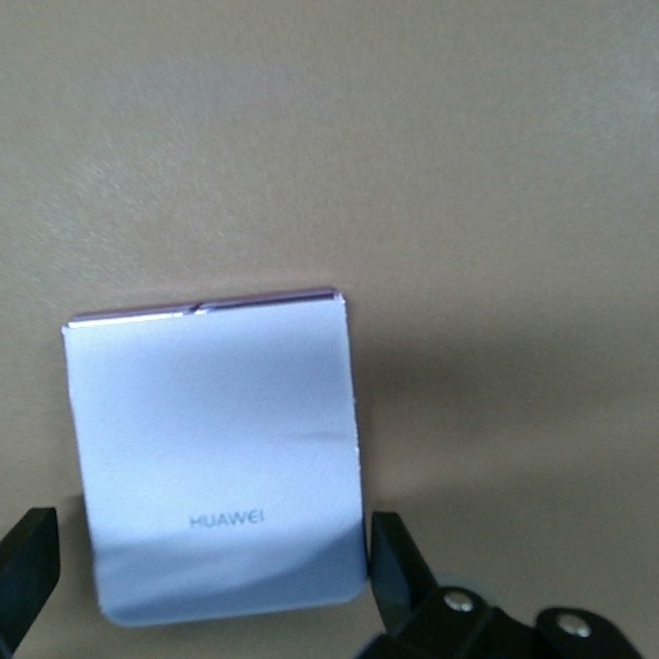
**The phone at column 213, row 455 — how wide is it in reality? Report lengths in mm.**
75 millimeters

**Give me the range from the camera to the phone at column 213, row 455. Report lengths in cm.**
14.3 centimeters

